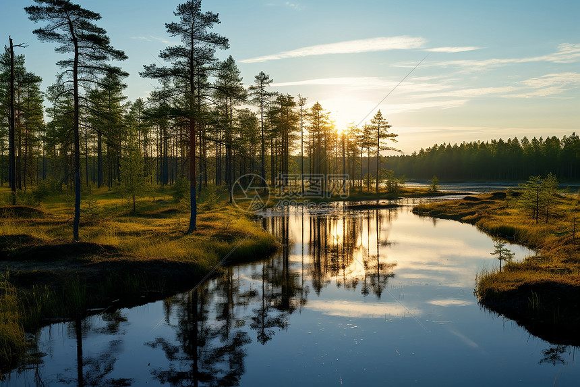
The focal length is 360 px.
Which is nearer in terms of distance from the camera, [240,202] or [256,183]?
[240,202]

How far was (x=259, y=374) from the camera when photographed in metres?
9.09

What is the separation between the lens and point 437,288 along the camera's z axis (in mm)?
16062

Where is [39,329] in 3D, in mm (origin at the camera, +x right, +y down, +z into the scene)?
(-7930, 4312, 11508)

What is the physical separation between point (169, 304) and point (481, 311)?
460 inches

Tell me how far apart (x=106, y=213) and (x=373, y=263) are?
23170 mm

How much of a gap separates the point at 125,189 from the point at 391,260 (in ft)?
81.7

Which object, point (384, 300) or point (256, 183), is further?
point (256, 183)

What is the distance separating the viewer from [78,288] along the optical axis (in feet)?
44.7

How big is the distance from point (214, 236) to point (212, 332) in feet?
40.4

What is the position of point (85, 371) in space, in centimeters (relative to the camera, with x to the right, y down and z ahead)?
(-515, 448, 914)

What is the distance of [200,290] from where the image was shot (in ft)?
52.1

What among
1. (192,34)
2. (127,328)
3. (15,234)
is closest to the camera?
(127,328)

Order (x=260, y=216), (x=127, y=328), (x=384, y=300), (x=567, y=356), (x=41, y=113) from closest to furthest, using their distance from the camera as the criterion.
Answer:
(x=567, y=356), (x=127, y=328), (x=384, y=300), (x=260, y=216), (x=41, y=113)

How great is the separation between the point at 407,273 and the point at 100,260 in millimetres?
14625

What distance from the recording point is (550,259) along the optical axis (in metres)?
17.3

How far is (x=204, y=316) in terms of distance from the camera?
1286 cm

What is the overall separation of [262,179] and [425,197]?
3090 cm

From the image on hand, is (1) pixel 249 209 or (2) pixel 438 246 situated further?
(1) pixel 249 209

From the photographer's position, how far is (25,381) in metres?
8.62

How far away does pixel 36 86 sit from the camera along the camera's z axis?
1889 inches

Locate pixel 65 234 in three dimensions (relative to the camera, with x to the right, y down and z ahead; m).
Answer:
(-13.20, 2.42, 21.41)

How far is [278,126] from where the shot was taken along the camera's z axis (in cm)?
5928
